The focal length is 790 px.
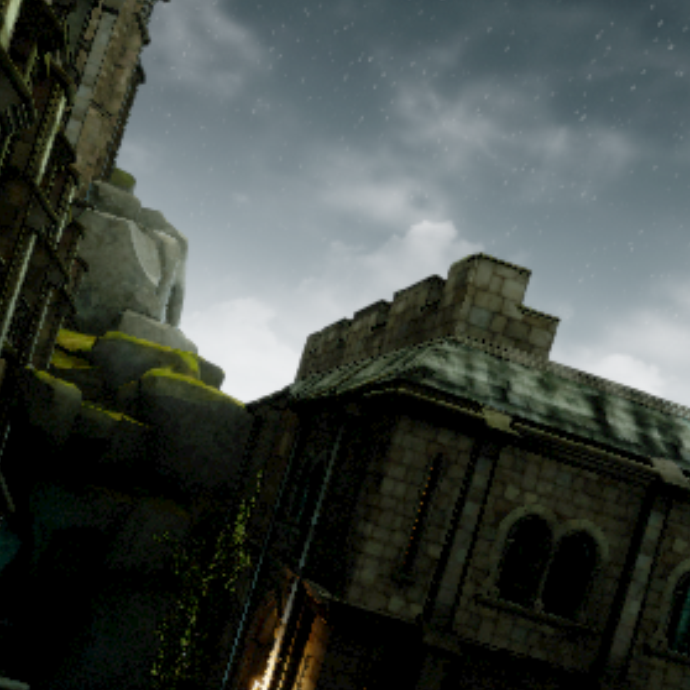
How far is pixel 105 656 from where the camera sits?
23775mm

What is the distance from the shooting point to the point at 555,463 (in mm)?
16707

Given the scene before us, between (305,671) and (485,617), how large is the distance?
3.80 m

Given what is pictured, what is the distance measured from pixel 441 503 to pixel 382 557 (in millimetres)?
1608

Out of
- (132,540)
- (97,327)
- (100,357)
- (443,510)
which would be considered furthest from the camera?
(97,327)

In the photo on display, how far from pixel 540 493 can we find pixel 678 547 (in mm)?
3196

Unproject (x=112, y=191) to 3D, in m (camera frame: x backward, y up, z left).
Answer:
(-37.49, 7.24, 11.19)

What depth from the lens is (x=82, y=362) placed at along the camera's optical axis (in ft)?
98.4

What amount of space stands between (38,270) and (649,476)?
52.3ft

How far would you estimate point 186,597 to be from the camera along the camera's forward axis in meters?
24.7

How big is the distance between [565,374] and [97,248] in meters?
24.0

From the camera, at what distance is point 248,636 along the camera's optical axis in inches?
785

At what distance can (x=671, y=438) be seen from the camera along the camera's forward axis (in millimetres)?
18369

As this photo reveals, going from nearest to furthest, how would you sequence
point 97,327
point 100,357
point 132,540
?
point 132,540, point 100,357, point 97,327

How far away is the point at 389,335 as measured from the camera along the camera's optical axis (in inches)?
877

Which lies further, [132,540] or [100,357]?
[100,357]

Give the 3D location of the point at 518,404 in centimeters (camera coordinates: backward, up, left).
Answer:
(-1703, -131, -339)

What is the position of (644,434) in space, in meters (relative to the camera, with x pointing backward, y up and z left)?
(-18.12, -2.01, -6.15)

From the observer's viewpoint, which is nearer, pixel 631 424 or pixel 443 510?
pixel 443 510

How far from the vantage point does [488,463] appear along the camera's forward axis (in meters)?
16.3

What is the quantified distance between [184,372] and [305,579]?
14.5 metres

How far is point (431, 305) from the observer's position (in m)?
20.1

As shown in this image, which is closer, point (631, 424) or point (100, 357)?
point (631, 424)
